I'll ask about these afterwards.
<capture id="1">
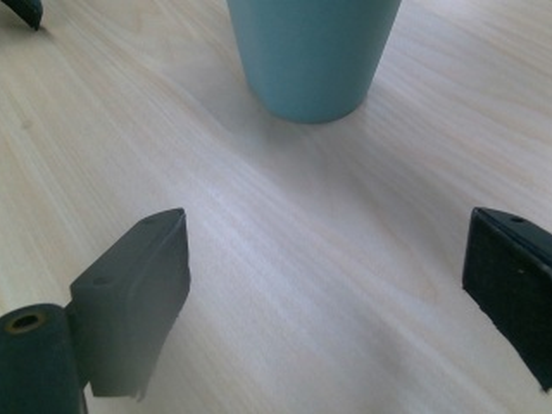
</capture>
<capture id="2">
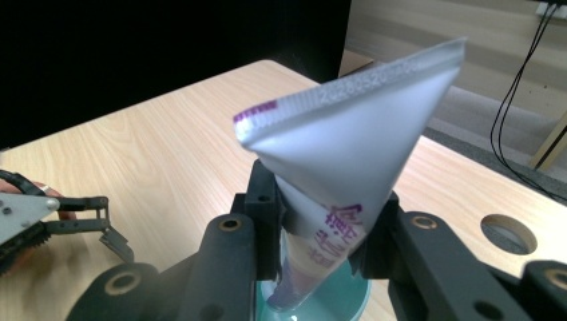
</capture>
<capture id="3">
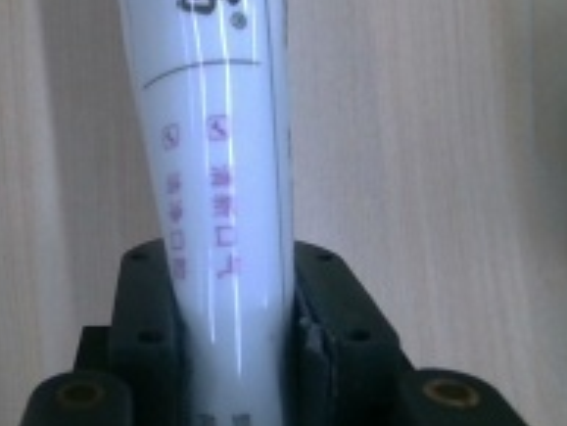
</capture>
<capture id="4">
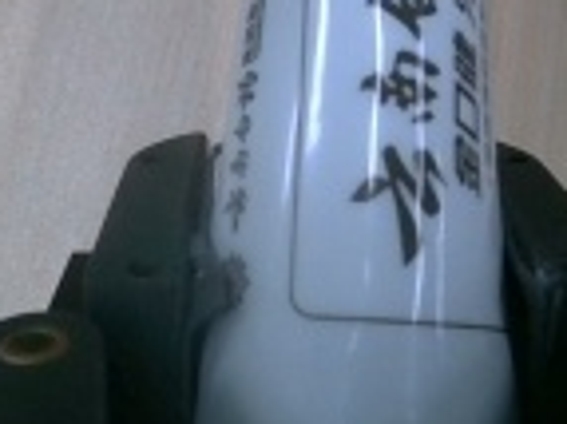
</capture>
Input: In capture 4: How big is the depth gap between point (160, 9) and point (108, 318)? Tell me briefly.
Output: Close to 2.9in.
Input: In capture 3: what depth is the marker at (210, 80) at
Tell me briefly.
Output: Around 3.0in.
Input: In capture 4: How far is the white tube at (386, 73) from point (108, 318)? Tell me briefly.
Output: They're about 1.2in apart.
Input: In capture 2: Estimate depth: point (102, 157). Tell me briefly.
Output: It's about 17.1in away.
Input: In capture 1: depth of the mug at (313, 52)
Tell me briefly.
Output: I'd say 6.3in.
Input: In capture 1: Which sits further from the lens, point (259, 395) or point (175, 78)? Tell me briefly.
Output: It would be point (175, 78).
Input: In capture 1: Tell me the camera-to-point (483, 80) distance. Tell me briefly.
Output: 8.6in from the camera.
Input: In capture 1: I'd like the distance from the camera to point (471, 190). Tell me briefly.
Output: Roughly 7.0in.
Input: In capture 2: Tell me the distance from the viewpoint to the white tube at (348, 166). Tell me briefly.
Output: The camera is 2.4in from the white tube at (348, 166).
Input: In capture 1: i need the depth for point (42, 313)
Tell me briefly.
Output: 2.5in or so.
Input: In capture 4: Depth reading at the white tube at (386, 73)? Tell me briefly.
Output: Approximately 2.8in.
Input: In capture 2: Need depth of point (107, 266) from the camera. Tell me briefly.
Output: It's roughly 11.7in from the lens.
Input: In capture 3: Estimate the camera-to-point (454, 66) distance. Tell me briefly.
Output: It's about 6.6in away.
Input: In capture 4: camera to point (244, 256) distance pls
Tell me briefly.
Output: Looks like 3.0in.
